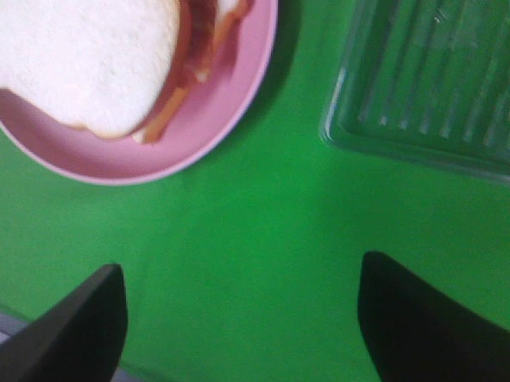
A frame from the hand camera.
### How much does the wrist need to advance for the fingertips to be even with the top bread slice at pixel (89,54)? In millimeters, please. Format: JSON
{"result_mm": 156}

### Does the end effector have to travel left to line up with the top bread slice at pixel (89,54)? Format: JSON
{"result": true}

